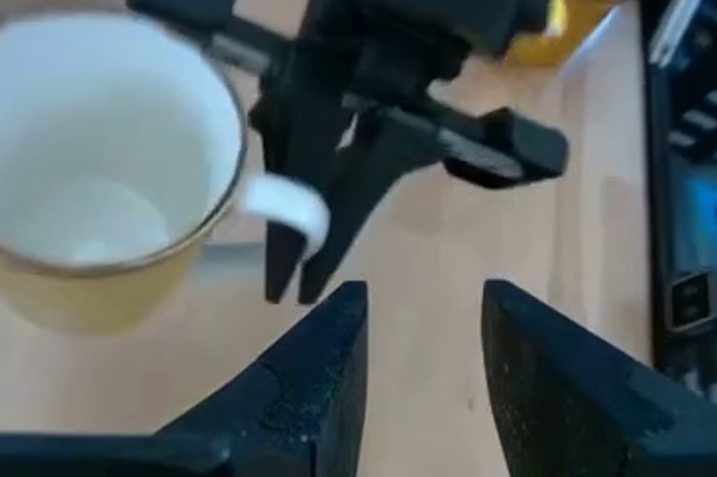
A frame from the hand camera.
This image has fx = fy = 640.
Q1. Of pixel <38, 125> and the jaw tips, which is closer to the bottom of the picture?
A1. the jaw tips

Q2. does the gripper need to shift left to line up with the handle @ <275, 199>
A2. yes

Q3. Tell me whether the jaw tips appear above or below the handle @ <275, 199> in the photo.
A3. below

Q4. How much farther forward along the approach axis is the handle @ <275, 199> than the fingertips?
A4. 10.9 cm

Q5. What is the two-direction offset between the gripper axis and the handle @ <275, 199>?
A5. left: 4.1 cm; down: 2.2 cm

